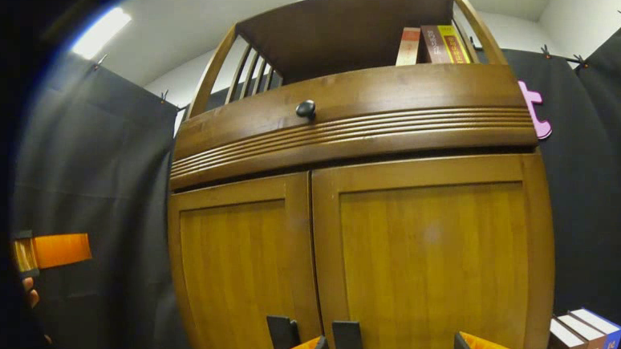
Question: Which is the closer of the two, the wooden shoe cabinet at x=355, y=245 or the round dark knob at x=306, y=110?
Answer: The wooden shoe cabinet.

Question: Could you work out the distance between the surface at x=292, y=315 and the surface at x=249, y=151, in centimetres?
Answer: Approx. 25.6 centimetres.

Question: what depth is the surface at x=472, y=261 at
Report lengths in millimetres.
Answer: Approx. 213 millimetres.

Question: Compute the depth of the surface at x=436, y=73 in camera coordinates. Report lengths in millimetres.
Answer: Approx. 301 millimetres.

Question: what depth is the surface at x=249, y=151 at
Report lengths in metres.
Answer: Approx. 0.361 metres.

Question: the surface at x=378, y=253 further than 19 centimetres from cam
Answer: Yes.

